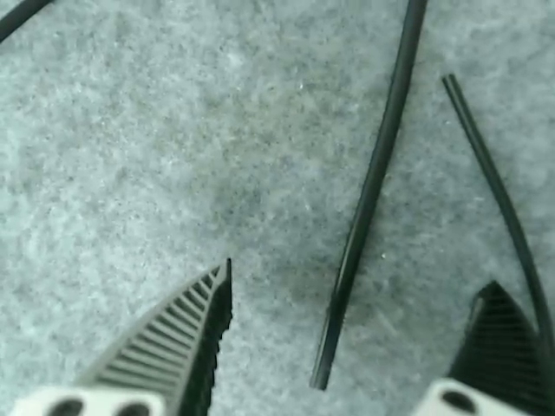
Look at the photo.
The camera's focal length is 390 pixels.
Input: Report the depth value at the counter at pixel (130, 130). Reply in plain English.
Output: The photo places the counter at pixel (130, 130) at a depth of 14 centimetres.
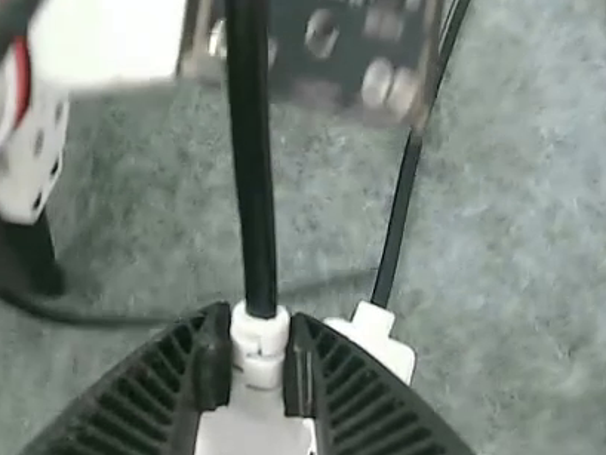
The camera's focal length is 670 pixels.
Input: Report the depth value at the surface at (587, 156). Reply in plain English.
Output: The photo places the surface at (587, 156) at a depth of 22 centimetres.
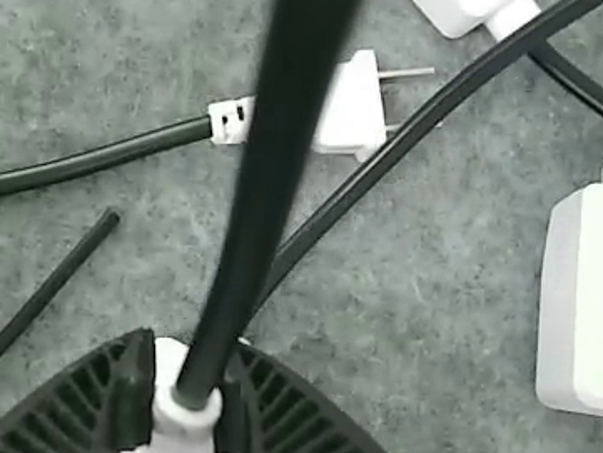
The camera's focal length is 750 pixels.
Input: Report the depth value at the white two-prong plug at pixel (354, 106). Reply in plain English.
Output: The photo places the white two-prong plug at pixel (354, 106) at a depth of 17 centimetres.
